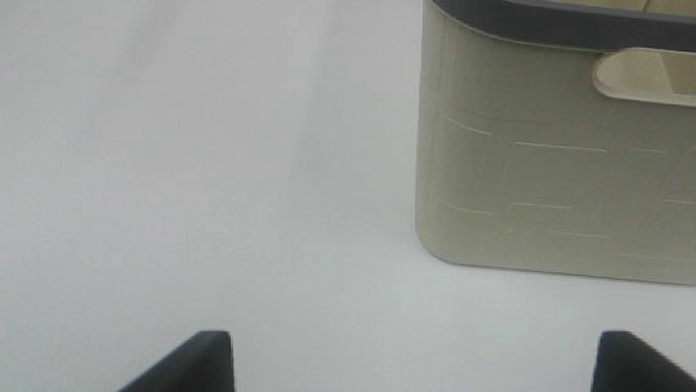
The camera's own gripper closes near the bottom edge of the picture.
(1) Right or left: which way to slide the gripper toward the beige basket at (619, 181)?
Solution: right
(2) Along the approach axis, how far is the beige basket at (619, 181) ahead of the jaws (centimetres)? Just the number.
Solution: 21.3
